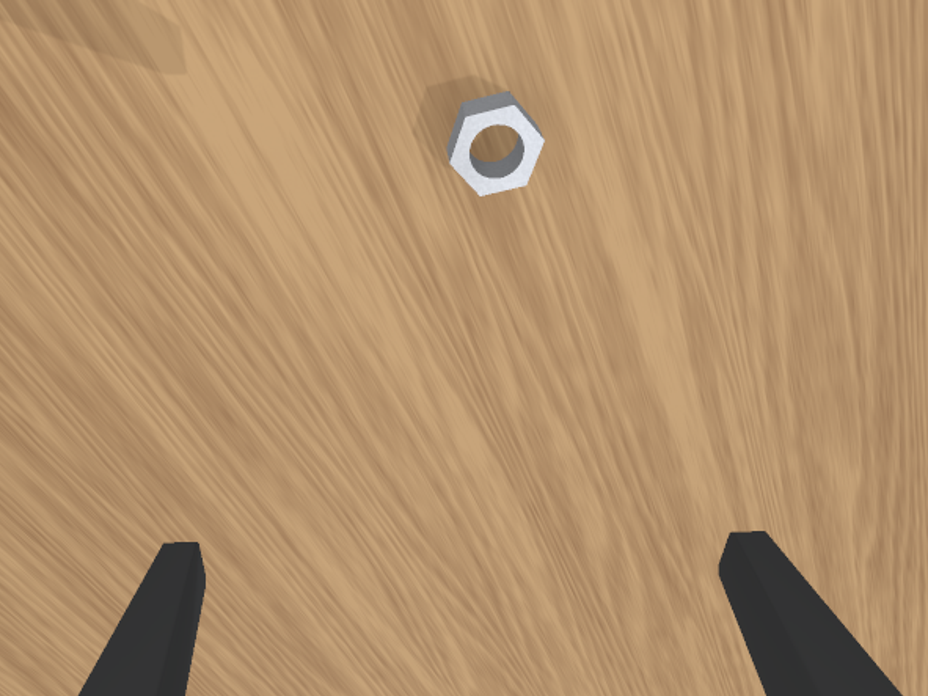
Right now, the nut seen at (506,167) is 0.112 m from the gripper tips.
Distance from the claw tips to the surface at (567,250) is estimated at 0.121 m.
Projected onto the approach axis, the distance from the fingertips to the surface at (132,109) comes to 0.114 m.
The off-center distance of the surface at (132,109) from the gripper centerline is 0.069 m left.
